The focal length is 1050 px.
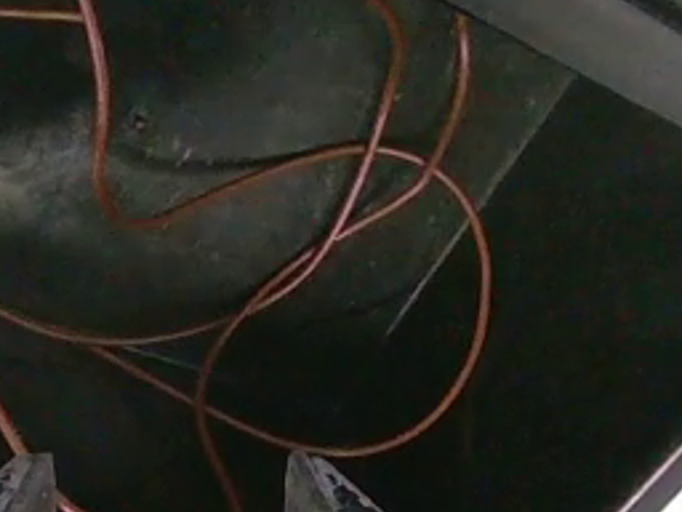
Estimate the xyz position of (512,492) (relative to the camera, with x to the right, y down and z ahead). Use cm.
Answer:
(3.2, 4.4, 19.9)

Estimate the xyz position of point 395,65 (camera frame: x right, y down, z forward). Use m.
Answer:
(0.010, -0.036, 0.207)

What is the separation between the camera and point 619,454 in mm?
187

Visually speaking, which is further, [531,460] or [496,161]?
[496,161]

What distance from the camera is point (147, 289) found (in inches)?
8.49

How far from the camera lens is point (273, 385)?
0.773 feet

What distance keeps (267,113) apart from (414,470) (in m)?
0.079

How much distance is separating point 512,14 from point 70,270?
0.375 feet

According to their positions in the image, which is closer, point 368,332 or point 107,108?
point 107,108

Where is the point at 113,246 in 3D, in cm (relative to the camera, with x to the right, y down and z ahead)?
(-4.6, -0.2, 20.8)

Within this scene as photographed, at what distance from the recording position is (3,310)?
201 mm

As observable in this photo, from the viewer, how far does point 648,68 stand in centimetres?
13.5

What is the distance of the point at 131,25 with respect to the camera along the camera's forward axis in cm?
18.7

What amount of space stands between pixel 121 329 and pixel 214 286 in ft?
0.072

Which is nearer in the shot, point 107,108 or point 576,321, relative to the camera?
point 107,108

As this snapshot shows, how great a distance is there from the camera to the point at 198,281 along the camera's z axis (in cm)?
21.9

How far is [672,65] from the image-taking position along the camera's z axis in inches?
5.33

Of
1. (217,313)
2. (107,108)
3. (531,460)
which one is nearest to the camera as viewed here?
(107,108)

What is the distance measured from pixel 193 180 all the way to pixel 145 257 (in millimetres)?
19

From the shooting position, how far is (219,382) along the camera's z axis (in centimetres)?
22.9

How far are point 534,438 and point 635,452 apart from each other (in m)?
0.021

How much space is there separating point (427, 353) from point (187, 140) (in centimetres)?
7.1

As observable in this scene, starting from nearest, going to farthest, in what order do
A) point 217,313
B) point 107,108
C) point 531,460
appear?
point 107,108, point 531,460, point 217,313
